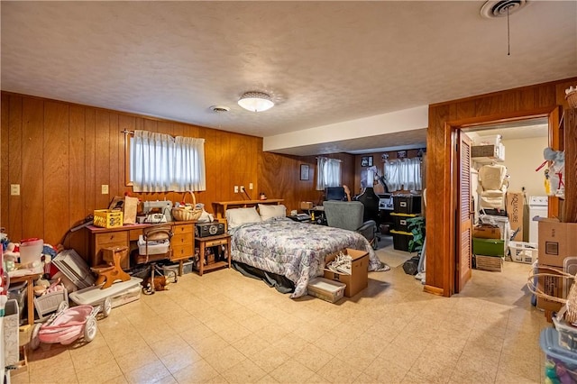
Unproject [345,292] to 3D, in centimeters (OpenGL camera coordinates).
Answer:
(67, -117, -312)

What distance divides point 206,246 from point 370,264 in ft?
8.22

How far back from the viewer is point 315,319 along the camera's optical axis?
8.50 ft

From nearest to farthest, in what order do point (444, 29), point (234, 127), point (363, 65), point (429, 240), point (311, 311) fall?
point (444, 29) < point (363, 65) < point (311, 311) < point (429, 240) < point (234, 127)

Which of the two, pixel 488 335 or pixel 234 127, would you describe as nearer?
pixel 488 335

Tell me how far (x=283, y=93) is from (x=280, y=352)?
8.04 ft

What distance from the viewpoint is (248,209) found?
482 centimetres

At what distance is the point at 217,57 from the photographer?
209cm

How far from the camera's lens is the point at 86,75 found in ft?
8.03

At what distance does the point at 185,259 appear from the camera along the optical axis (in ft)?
12.7

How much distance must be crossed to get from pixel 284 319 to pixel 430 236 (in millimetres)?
2011

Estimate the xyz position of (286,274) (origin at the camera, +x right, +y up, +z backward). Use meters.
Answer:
(-0.03, -1.00, -3.24)

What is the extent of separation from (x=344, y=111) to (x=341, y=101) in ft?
1.43

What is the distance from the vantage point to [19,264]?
250cm

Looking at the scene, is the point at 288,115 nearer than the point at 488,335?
No

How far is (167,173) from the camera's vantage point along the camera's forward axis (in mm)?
4109

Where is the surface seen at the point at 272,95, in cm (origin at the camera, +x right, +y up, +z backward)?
(-17, 106, -293)

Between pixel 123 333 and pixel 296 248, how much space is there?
1.88 m

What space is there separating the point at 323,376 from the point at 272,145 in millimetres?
4157

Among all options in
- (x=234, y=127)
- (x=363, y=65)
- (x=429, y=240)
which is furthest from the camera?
(x=234, y=127)

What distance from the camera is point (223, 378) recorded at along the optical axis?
5.92 ft

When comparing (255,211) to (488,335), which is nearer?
(488,335)

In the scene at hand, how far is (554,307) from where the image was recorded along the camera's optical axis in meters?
2.47
